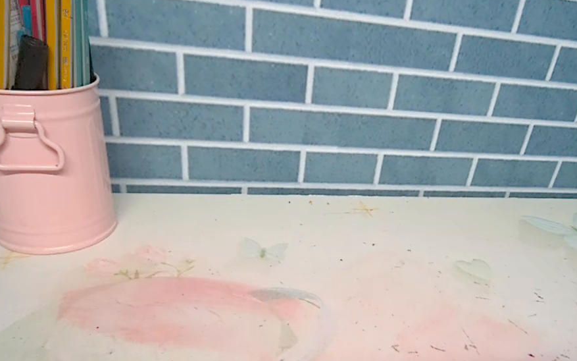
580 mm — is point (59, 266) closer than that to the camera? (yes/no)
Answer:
yes
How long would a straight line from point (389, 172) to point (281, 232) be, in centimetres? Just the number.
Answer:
17.9
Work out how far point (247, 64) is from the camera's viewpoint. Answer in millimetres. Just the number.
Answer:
474
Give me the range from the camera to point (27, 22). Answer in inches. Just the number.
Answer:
13.0
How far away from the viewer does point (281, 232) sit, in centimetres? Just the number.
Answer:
43.3
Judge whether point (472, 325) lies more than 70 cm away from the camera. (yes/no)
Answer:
no
